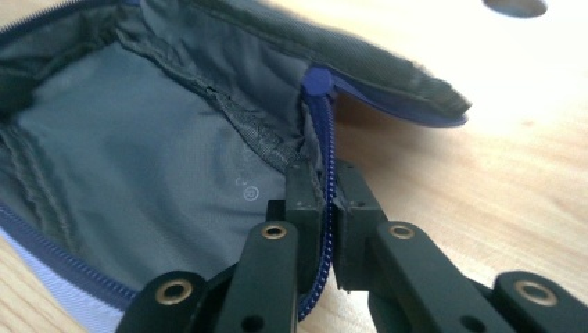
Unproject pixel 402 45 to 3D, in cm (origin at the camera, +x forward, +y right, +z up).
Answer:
(22.8, 8.4, 9.3)

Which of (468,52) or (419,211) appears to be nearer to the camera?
(419,211)

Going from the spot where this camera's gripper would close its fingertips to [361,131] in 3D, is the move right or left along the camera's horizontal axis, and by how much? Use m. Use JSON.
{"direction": "right", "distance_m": 0.033}

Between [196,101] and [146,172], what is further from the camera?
[196,101]

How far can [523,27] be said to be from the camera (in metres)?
0.231

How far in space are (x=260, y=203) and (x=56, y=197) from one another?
11.5 cm

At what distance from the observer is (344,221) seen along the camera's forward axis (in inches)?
3.09

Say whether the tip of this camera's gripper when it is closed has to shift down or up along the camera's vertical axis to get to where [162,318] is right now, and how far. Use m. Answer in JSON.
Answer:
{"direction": "down", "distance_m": 0.017}

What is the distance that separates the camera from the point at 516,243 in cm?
14.3

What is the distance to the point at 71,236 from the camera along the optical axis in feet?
0.493

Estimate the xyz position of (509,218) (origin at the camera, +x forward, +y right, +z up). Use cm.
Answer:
(15.0, 10.9, -2.6)

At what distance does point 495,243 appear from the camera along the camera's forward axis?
0.144 m

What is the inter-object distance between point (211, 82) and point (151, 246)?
106 mm

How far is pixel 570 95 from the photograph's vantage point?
0.190 m

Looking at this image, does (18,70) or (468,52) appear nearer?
(18,70)

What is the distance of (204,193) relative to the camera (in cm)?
16.4

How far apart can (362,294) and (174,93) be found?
6.55 inches

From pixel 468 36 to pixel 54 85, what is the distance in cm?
29.5

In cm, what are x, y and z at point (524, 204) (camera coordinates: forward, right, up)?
(15.3, 11.9, -1.9)

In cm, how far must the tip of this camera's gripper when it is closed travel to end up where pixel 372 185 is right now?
6.3

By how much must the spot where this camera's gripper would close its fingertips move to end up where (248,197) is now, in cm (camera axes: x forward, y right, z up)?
(4.8, -3.2, -0.8)

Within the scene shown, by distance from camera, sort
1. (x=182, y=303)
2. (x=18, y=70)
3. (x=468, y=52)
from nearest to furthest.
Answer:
(x=182, y=303) < (x=18, y=70) < (x=468, y=52)

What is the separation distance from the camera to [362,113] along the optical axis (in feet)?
0.635

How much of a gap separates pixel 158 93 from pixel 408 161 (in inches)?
6.46

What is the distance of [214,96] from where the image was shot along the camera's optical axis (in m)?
0.191

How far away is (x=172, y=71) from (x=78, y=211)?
0.339 ft

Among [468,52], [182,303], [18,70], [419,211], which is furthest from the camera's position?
[468,52]
